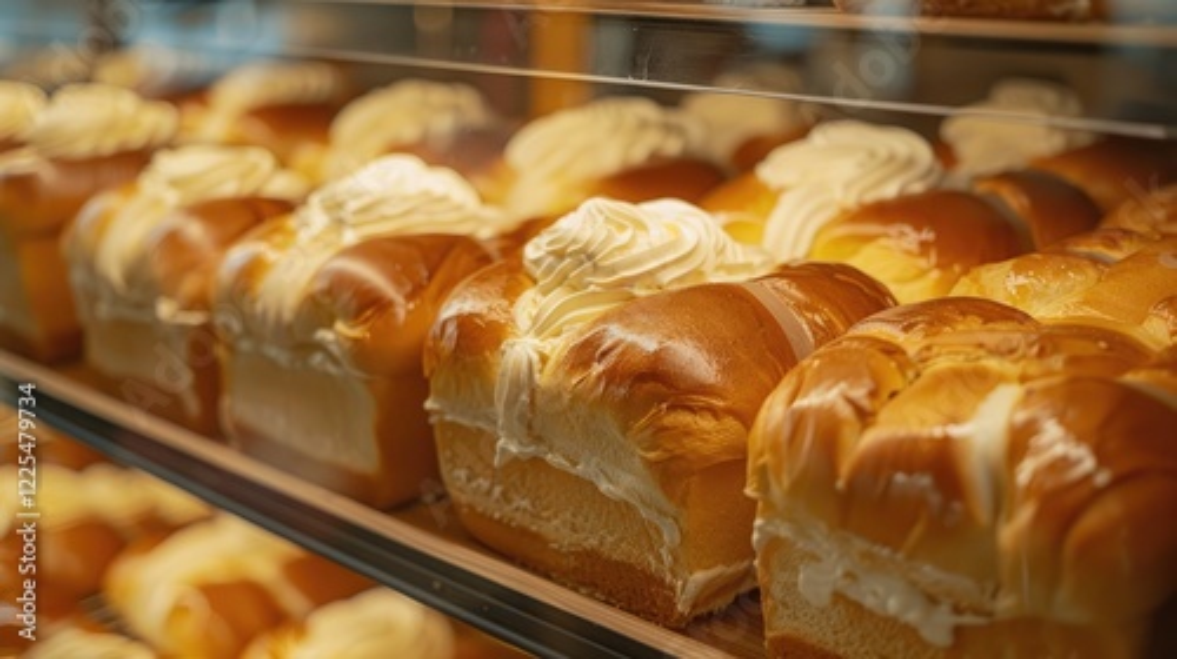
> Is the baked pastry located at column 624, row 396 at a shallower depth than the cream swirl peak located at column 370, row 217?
Yes
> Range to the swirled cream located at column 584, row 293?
Roughly 60.2 cm
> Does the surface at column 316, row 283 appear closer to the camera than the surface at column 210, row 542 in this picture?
Yes
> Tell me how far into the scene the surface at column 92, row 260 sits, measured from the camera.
Roughly 80.3 cm
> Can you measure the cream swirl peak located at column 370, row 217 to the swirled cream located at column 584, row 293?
Roughly 13.0 cm
